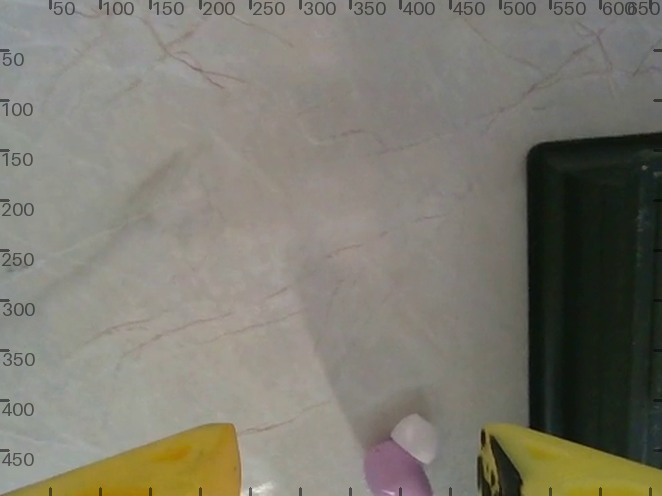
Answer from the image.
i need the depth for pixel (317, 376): 13.9 centimetres.
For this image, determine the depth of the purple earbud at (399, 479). 14.4 centimetres.
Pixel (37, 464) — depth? 13.7 centimetres.
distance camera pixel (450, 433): 14.6 centimetres.
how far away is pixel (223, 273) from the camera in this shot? 13.1 centimetres.
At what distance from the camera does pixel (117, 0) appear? 11.6 centimetres.
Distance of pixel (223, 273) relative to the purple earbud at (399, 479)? 7.1 centimetres.
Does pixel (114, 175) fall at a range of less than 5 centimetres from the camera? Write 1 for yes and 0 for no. 0
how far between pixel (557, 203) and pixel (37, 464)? 14.0 centimetres.
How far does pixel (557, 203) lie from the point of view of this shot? 12.6 centimetres.
